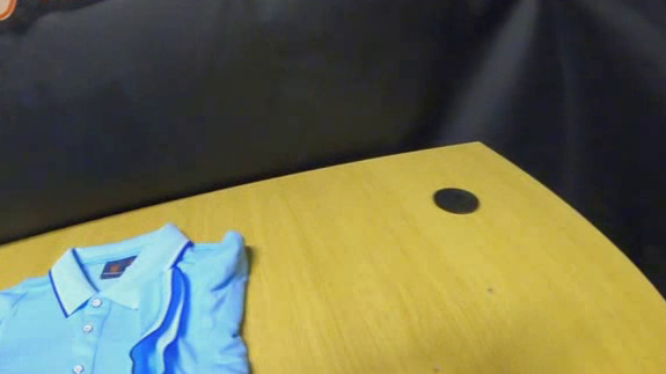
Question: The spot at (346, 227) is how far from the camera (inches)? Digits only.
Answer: 15.5

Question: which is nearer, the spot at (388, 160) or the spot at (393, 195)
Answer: spot at (393, 195)

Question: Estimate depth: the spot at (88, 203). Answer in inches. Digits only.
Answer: 16.7

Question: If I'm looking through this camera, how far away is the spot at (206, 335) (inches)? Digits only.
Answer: 9.9

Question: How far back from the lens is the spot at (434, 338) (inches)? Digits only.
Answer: 10.0

